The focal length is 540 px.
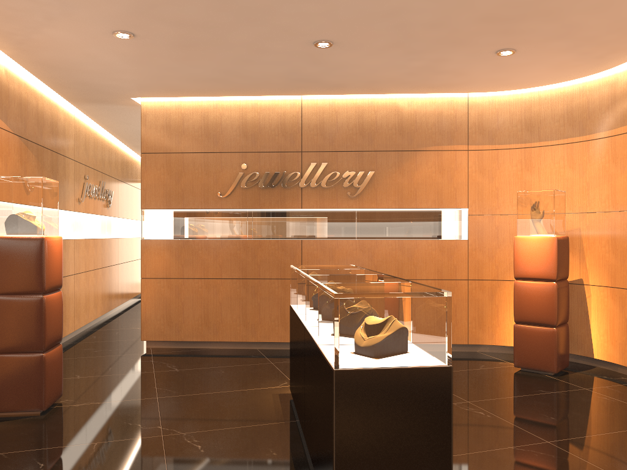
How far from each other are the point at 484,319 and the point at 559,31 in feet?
11.8

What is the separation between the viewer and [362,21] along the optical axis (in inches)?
180

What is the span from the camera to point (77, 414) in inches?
180

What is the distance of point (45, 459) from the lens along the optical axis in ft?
12.0

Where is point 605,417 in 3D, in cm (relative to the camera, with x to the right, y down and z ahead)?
(242, 151, 450)

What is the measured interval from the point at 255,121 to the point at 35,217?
3.30m

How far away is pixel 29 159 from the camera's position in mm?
6247

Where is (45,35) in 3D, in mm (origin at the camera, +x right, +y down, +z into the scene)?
(-2424, -1800, 4903)

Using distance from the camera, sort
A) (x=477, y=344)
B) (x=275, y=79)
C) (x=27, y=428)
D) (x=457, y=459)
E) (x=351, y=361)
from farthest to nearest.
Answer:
1. (x=477, y=344)
2. (x=275, y=79)
3. (x=27, y=428)
4. (x=457, y=459)
5. (x=351, y=361)

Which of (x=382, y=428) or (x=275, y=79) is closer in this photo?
(x=382, y=428)

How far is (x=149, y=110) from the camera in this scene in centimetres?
721

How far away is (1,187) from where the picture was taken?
452 centimetres

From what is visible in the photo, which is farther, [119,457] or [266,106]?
[266,106]

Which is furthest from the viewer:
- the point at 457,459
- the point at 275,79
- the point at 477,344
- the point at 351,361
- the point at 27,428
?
the point at 477,344

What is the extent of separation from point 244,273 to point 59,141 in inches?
120

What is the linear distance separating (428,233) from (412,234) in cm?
21

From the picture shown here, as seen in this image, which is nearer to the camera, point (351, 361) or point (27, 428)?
point (351, 361)

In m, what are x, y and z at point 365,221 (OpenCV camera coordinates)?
(0.67, -0.18, 7.06)

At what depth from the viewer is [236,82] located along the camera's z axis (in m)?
6.42

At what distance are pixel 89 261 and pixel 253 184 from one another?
342cm

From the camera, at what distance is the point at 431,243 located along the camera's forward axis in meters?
7.00

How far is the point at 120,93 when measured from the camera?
6.90m

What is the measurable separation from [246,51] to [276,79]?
970 millimetres
